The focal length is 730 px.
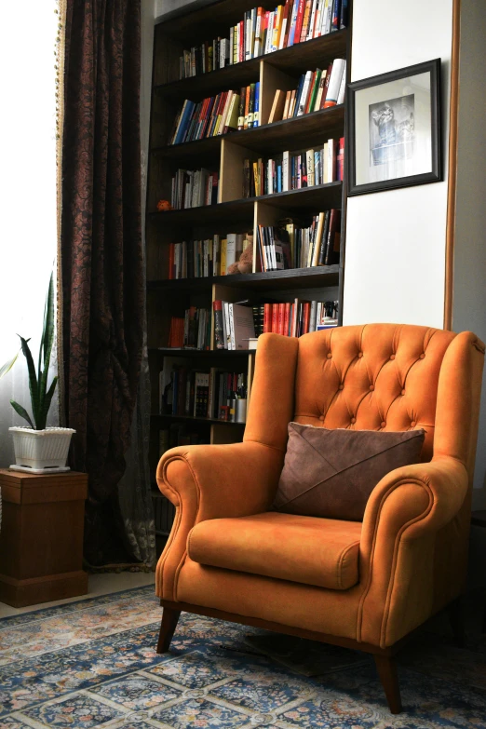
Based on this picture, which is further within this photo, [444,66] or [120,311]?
[120,311]

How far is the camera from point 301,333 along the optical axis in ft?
11.0

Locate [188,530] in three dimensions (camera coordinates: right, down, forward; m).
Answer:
(-0.16, 0.49, 2.16)

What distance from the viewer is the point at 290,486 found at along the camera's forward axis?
236 centimetres

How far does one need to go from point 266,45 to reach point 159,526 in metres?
2.48

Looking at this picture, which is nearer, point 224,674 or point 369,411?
point 224,674

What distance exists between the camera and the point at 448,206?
273cm

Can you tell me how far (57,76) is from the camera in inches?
126

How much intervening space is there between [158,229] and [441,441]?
2.29 meters

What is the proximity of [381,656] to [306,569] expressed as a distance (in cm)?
28

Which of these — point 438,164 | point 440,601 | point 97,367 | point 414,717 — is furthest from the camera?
point 97,367

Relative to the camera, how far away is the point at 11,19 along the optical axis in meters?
3.13

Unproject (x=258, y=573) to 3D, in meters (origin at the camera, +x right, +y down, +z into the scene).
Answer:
(0.04, 0.56, 1.96)

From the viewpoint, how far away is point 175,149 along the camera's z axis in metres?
3.83

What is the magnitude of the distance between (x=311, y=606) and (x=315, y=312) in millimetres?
1673

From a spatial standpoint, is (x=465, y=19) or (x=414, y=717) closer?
(x=414, y=717)

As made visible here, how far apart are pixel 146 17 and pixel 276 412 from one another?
2513mm

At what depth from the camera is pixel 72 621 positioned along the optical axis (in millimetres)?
2508

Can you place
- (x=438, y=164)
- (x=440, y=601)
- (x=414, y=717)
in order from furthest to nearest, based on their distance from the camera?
(x=438, y=164) → (x=440, y=601) → (x=414, y=717)

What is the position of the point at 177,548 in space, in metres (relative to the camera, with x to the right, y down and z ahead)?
(-0.19, 0.54, 2.15)

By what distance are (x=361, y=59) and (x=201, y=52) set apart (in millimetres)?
1162

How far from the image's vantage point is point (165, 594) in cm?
215

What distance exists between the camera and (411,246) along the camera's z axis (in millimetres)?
2832
